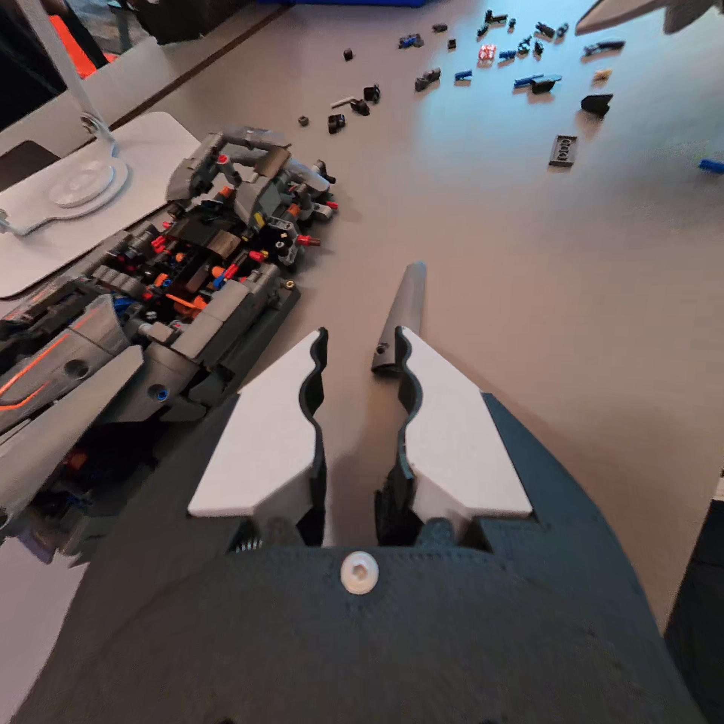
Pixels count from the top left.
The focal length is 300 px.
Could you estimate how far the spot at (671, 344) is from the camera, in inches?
Roughly 6.3 inches.
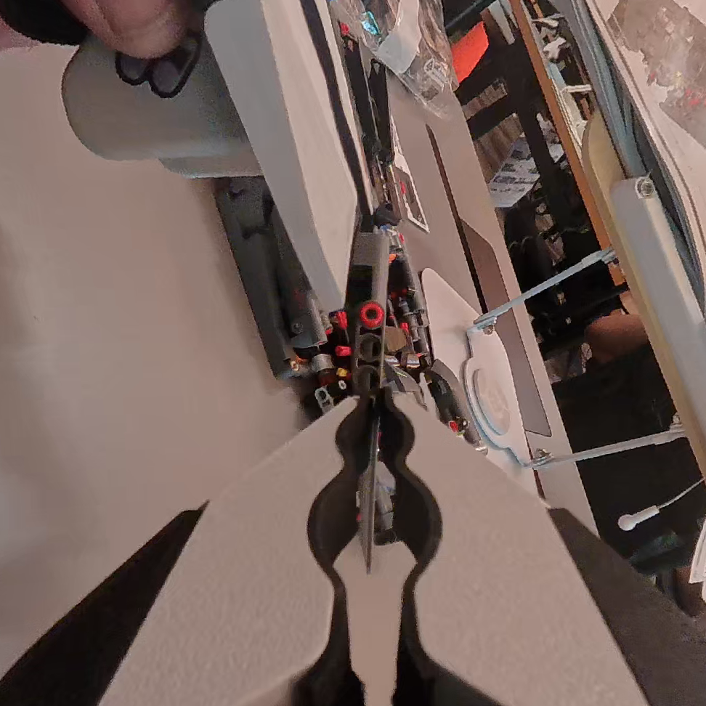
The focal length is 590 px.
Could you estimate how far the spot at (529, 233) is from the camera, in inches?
Roughly 84.4 inches.
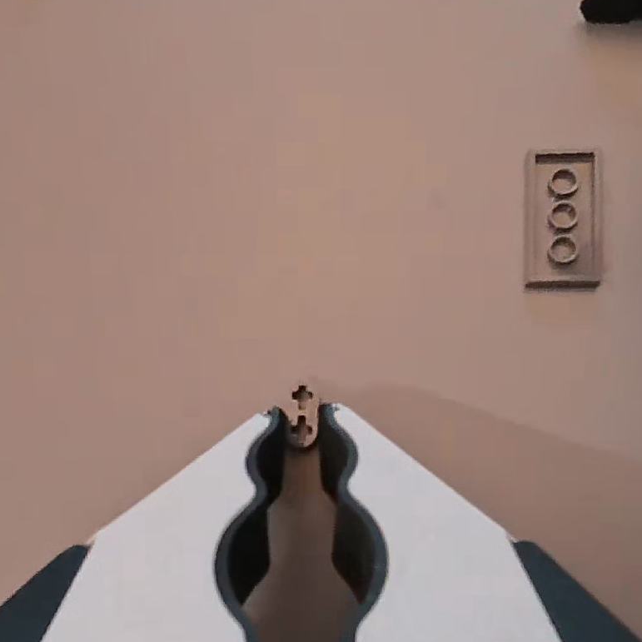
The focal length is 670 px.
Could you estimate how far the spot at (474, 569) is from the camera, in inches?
Roughly 3.3 inches.
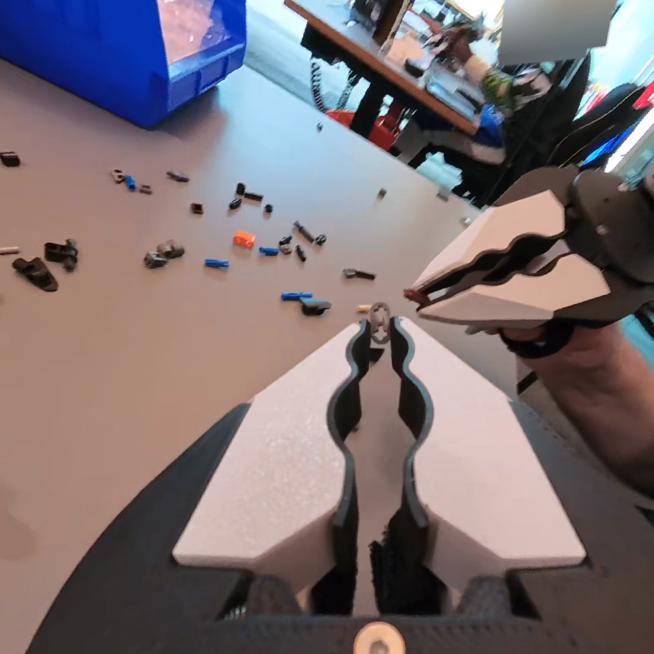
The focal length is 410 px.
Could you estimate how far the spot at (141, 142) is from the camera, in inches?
Roughly 15.4 inches.
